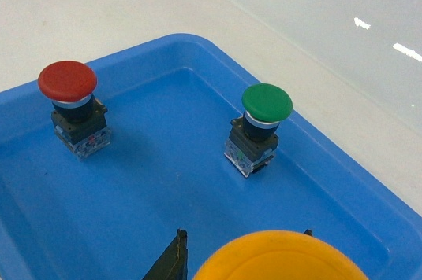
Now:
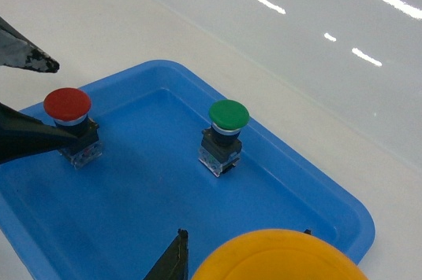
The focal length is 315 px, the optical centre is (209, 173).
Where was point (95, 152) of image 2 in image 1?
[102, 141]
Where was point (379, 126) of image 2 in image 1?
out of view
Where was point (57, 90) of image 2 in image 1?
[57, 63]
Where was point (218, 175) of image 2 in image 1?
[247, 174]
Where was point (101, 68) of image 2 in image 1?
[116, 41]
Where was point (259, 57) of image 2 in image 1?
[297, 37]
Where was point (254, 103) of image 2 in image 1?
[290, 90]
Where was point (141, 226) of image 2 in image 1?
[152, 235]
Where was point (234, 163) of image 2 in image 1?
[267, 161]
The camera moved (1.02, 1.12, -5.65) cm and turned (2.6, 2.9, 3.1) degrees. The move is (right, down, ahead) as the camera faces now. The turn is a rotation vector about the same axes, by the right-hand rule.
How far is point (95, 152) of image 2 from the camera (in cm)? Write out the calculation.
In image 1: (102, 141)
Lens distortion: small
With the camera's turn undone = (102, 141) rotated by (-2.6, -2.9, -3.1) degrees = (83, 161)
Disparity in x = 83 - 95 = -12 px
Pixels from centre = 83 - 209 = -126 px
Depth = (focal length * move right - pixels from centre * move ahead) / disparity = (315 * 1.02 - (-126) * (-5.65)) / (-12) = (321.3 - 711.9) / (-12) = -390.6 / (-12) = 32.6 cm
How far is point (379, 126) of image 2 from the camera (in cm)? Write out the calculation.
In image 1: out of view, so can't triangulate
Estimated depth ~ 42.8 cm
